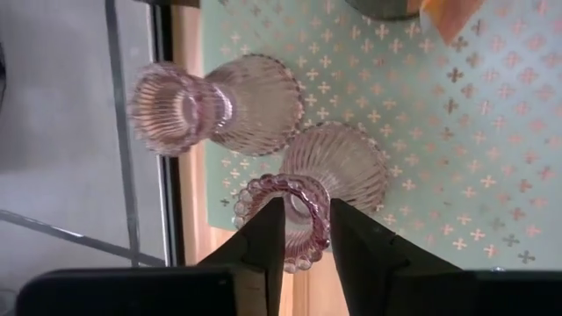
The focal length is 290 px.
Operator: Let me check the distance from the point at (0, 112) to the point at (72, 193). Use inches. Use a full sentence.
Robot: distance from the point at (0, 112) to the point at (72, 193) is roughly 32 in
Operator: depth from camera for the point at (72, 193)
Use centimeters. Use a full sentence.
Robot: The distance between the lens and the point at (72, 193) is 177 cm.
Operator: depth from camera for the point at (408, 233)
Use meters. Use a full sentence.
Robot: The point at (408, 233) sits 0.18 m from the camera.
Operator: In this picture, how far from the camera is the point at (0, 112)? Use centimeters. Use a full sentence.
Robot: Along the camera's viewing axis, the point at (0, 112) is 191 cm out.
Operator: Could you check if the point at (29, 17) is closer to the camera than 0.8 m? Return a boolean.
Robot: false
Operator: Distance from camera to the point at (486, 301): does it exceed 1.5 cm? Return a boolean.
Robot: true
